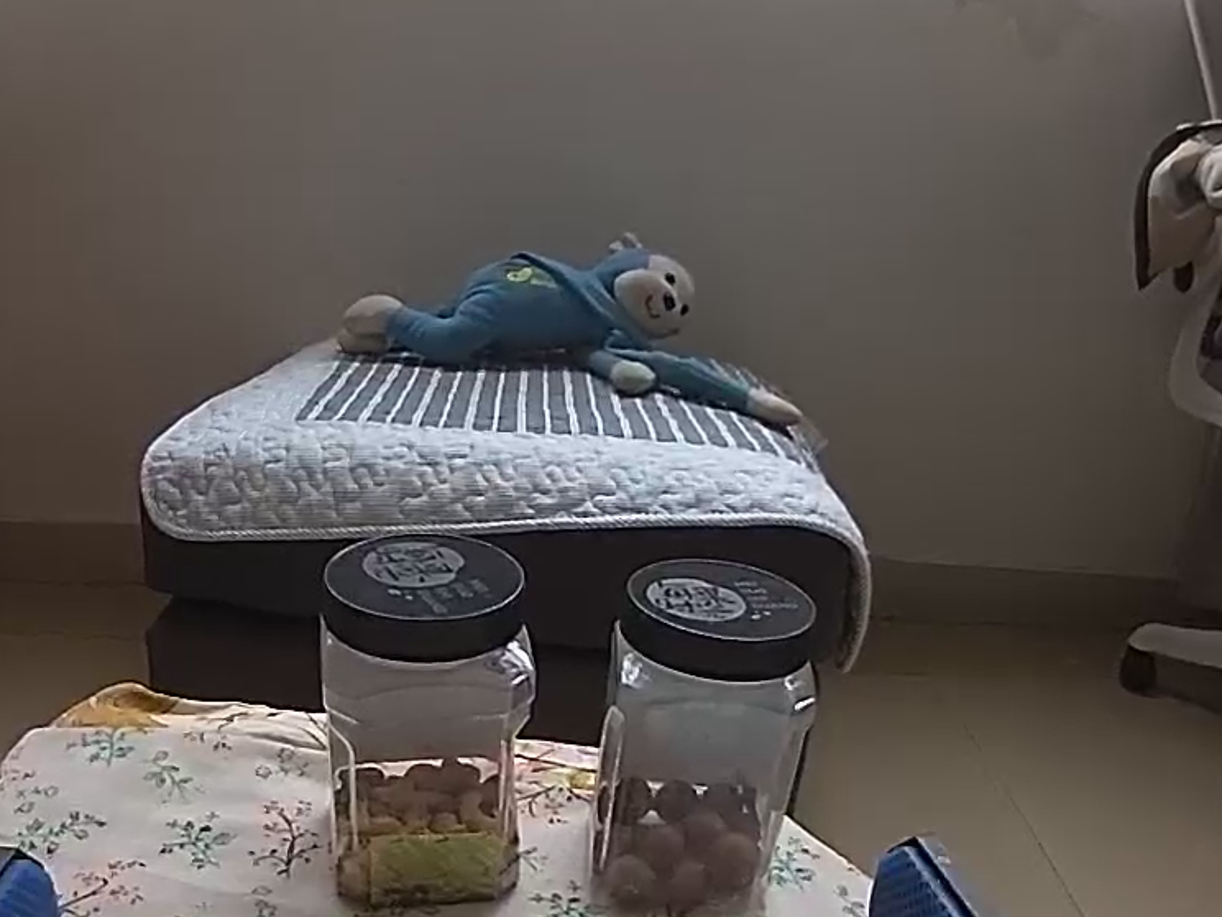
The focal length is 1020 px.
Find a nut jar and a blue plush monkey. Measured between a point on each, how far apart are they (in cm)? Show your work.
Nut jar: at (424, 649), depth ≈ 43.0 cm
Blue plush monkey: at (598, 316), depth ≈ 101.9 cm
Gap in the image plane ≈ 33.8 cm
Depth gap = 101.9 - 43.0 = 58.9 cm
Distance = sqrt(gap in the image plane^2 + depth gap^2) = sqrt(33.8^2 + 58.9^2) = 67.9 cm
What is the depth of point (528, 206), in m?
1.224
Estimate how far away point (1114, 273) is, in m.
1.193
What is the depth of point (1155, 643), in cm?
119.8
